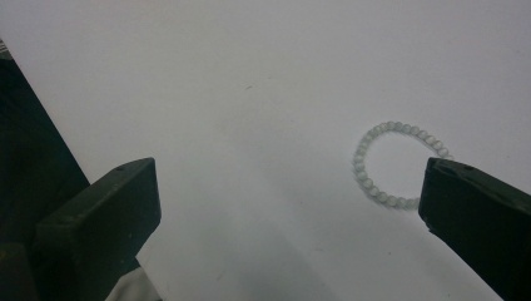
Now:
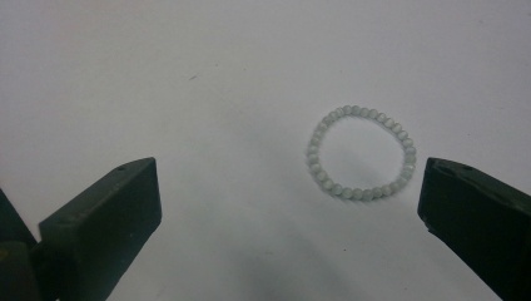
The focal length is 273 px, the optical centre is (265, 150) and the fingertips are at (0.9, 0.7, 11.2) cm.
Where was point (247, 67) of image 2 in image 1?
[297, 81]
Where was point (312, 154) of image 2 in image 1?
[359, 163]
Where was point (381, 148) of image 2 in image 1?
[422, 163]
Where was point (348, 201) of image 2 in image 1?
[392, 208]
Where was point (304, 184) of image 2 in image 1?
[350, 191]
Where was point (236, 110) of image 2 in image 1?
[287, 119]
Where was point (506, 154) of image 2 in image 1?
out of view
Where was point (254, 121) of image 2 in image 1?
[305, 129]
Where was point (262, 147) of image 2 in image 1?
[312, 153]
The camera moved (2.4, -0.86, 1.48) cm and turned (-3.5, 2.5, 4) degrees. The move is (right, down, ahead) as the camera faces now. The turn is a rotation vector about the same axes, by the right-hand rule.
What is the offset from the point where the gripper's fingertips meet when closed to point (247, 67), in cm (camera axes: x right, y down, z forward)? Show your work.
Match in image 1: (297, 81)
Lens distortion: small
Corrected for the turn = (297, 81) rotated by (3.5, -2.5, -4) degrees = (280, 62)
Parallax in x = 280 − 247 = 33 px
Pixels from centre = 280 − 265 = 15 px
Depth = (focal length × move right − pixels from centre × move ahead) ÷ parallax = (273 × 2.4 − 15 × 1.48) ÷ 33 = (655.2 − 22.2) ÷ 33 = 633 ÷ 33 = 19.2 cm
Right of the camera = (x − centre x) × depth ÷ focal length = (247 − 265) × 19.2 ÷ 273 = -1.3 cm
Down from the camera = (y − centre y) × depth ÷ focal length = (67 − 150) × 19.2 ÷ 273 = -5.8 cm
Offset = (right, down, depth) − fingertips = (-1.3, -5.8, 19.2) − (0.9, 0.7, 11.2) = (-2.2, -6.5, 8.0) cm
Between the fingers? no
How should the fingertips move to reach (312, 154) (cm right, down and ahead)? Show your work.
Match in image 1: (359, 163)
Lens distortion: small
Corrected for the turn = (359, 163) rotated by (3.5, -2.5, -4) degrees = (346, 140)
Parallax in x = 346 − 312 = 34 px
Pixels from centre = 346 − 265 = 81 px
Depth = (focal length × move right − pixels from centre × move ahead) ÷ parallax = (273 × 2.4 − 81 × 1.48) ÷ 34 = (655.2 − 119.88) ÷ 34 = 535.32 ÷ 34 = 15.7 cm
Right of the camera = (x − centre x) × depth ÷ focal length = (312 − 265) × 15.7 ÷ 273 = 2.7 cm
Down from the camera = (y − centre y) × depth ÷ focal length = (154 − 150) × 15.7 ÷ 273 = 0.2 cm
Offset = (right, down, depth) − fingertips = (2.7, 0.2, 15.7) − (0.9, 0.7, 11.2) = (1.8, -0.5, 4.5) cm
Between the fingers? no
